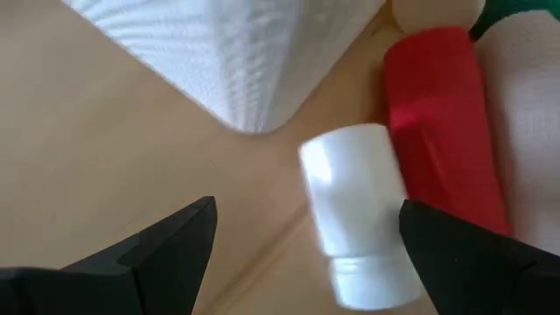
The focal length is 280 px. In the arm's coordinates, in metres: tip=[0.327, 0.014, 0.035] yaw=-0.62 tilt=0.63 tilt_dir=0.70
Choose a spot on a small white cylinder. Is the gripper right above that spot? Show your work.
Small white cylinder: at (359, 210)
Spot straight below the gripper: (291, 215)
Error right in the image ≈ 0.022 m
Error up in the image ≈ 0.001 m
Image right, in the arm's axes = (cos(yaw), sin(yaw)) = (cos(-0.62), sin(-0.62)) = (0.814, -0.581)
Image up, in the arm's axes = (-sin(yaw), cos(yaw)) = (0.581, 0.814)
Move = error right × image right + error up × image up = 0.022 × (0.814, -0.581) + 0.001 × (0.581, 0.814) = (0.018, -0.012) m
Target = tip + move = (0.327, 0.014) + (0.018, -0.012) = (0.345, 0.002) m
Length of the move = √(0.018² + (-0.012)²) = 0.022 m
Lined up (within 0.02 m)? 0.022 ≥ 0.02, so no
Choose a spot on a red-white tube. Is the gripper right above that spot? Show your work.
Red-white tube: at (437, 122)
Spot straight below the gripper: (291, 215)
Error right in the image ≈ 0.060 m
Error up in the image ≈ 0.039 m
Image right, in the arm's axes = (cos(yaw), sin(yaw)) = (cos(-0.62), sin(-0.62)) = (0.814, -0.581)
Image up, in the arm's axes = (-sin(yaw), cos(yaw)) = (0.581, 0.814)
Move = error right × image right + error up × image up = 0.060 × (0.814, -0.581) + 0.039 × (0.581, 0.814) = (0.071, -0.003) m
Target = tip + move = (0.327, 0.014) + (0.071, -0.003) = (0.398, 0.011) m
Length of the move = √(0.071² + (-0.003)²) = 0.071 m
Lined up (within 0.02 m)? 0.071 ≥ 0.02, so no
